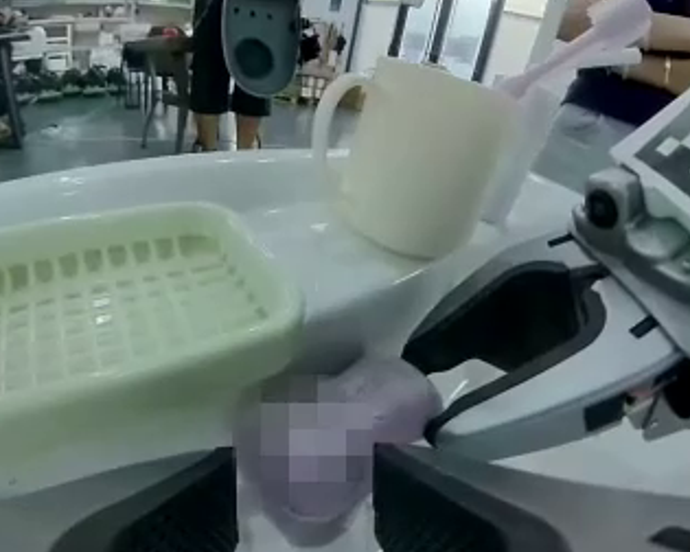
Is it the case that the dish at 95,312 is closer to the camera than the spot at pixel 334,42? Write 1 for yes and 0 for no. 1
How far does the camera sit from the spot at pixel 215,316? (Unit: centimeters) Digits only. 10.5
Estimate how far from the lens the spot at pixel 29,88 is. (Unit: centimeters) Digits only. 275.8
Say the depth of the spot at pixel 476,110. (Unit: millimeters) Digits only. 139
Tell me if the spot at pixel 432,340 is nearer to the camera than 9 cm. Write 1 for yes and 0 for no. 0
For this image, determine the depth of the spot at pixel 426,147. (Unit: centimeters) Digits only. 14.9
